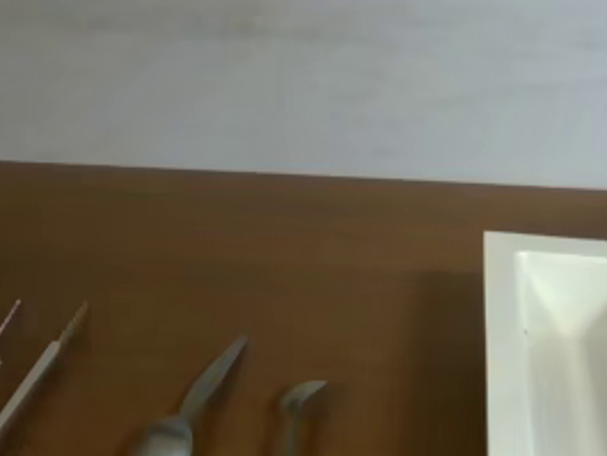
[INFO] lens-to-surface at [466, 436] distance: 13.8 in
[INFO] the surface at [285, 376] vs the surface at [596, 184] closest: the surface at [285, 376]
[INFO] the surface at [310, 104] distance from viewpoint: 23.7 in
